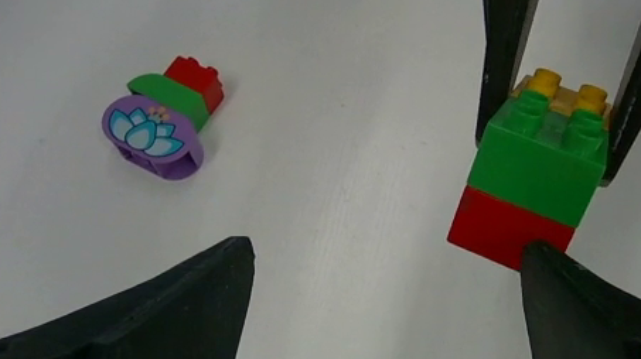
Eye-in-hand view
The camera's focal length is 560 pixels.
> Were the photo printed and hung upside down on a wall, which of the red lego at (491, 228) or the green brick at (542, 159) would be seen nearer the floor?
the green brick
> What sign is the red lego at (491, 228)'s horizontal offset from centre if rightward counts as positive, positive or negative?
positive
